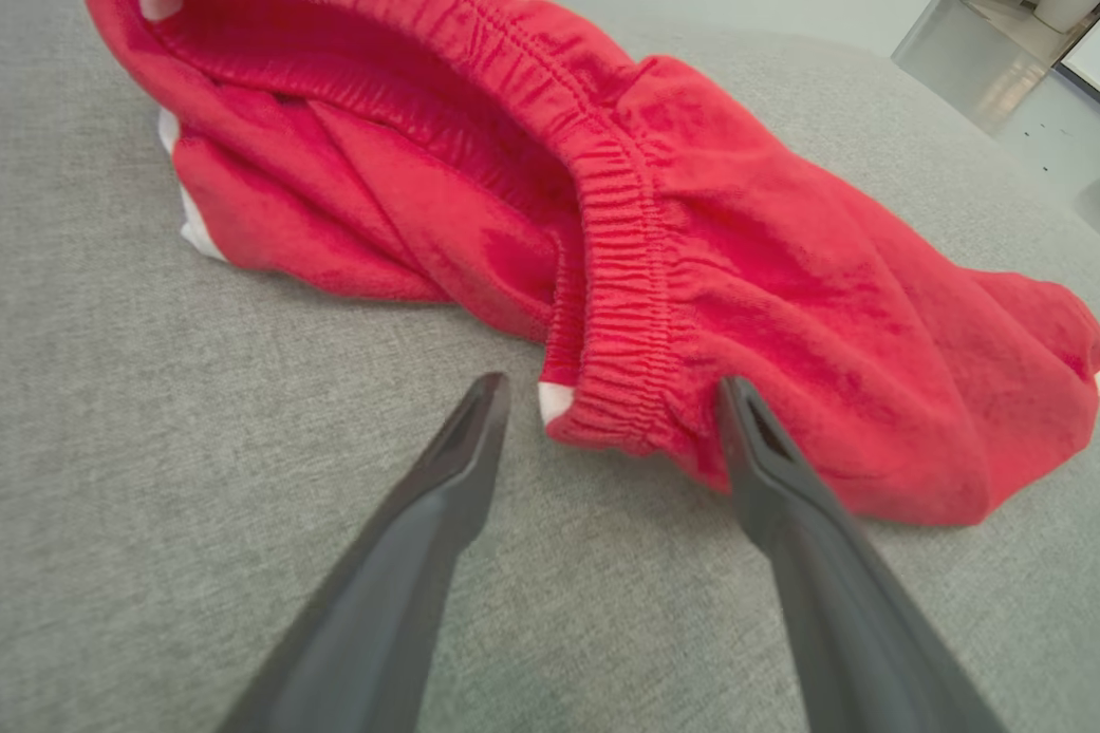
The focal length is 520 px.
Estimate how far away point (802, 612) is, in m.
0.067
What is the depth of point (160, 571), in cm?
9.4
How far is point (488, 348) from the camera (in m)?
0.143
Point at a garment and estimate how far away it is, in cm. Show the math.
Position in the image: (434, 151)
Edge pixels: (526, 337), (674, 59)
Size in the image = sqrt((674 - 526)**2 + (337 - 59)**2) = 315 px
Actual size ~ 7.7 cm
Depth = focal length * actual size / size in the image = 520 * 7.7 / 315 = 12.7 cm
